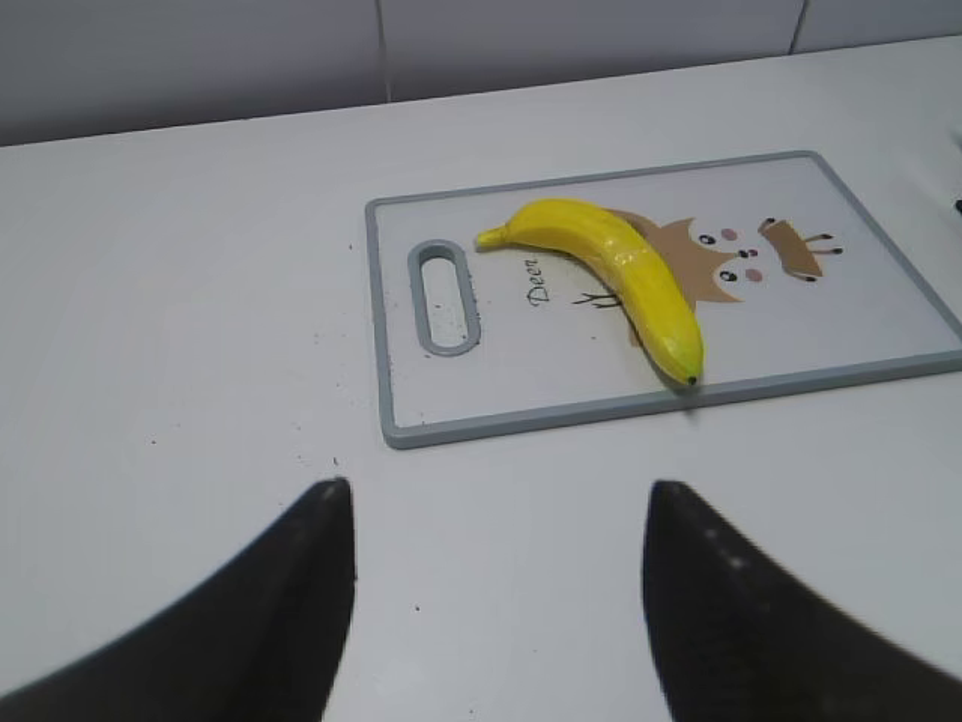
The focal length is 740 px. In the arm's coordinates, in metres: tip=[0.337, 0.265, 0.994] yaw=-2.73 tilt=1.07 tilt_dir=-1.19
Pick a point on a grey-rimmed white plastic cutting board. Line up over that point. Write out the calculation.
Grey-rimmed white plastic cutting board: pixel (396, 322)
Going straight down, the gripper lands: below the picture
Offset right in the picture ≈ -0.050 m
Offset up in the picture ≈ 0.270 m
Picture right, in the arm's axes = (cos(yaw), sin(yaw)) = (cos(-2.73), sin(-2.73)) = (-0.916, -0.400)
Picture up, in the arm's axes = (-sin(yaw), cos(yaw)) = (0.400, -0.916)
Move = offset right × picture right + offset up × picture up = -0.050 × (-0.916, -0.400) + 0.270 × (0.400, -0.916) = (0.154, -0.227) m
New position = tip + move = (0.337, 0.265) + (0.154, -0.227) = (0.491, 0.038) m
Length of the move = √(0.154² + (-0.227)²) = 0.274 m
Lined up before the move (within 0.02 m)? 0.274 ≥ 0.02, so no
